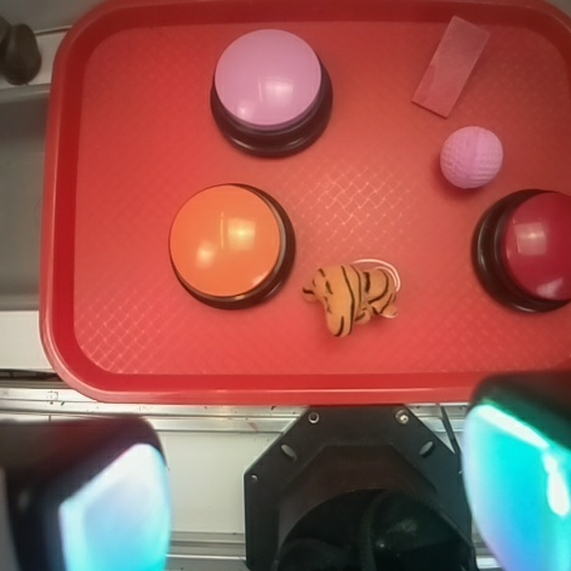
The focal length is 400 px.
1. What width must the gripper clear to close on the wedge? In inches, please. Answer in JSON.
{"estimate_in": 1.2}
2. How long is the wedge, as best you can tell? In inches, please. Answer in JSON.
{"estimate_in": 2.6}
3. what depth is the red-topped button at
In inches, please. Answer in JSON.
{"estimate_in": 10.1}
